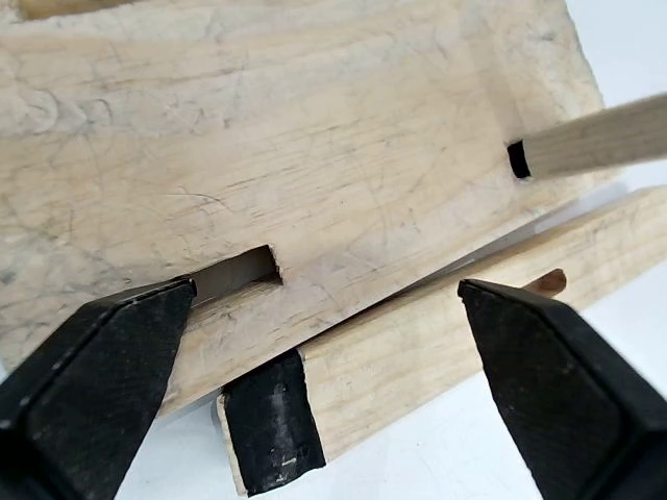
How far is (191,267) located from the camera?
0.095 metres

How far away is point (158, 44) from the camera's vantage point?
3.83 inches

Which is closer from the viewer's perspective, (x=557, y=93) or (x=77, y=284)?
(x=77, y=284)

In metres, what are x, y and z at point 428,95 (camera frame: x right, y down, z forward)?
(0.039, -0.069, 0.125)

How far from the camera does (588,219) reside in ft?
0.470

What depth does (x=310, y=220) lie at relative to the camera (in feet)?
0.344

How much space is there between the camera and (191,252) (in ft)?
0.311

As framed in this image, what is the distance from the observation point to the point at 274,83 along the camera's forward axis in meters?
0.108

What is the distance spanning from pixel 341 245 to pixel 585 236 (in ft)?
0.366

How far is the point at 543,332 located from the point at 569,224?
0.355 ft

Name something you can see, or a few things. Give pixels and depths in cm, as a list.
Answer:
- board [312, 156]: 10.5 cm

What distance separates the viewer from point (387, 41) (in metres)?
0.121

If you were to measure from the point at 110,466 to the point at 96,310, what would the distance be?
32 mm

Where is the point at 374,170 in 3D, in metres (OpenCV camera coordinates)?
(0.016, -0.035, 0.112)

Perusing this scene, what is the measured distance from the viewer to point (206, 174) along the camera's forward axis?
0.097 m

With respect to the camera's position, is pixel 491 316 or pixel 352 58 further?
pixel 352 58

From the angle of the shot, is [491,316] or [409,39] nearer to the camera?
[491,316]

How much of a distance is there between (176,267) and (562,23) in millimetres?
196
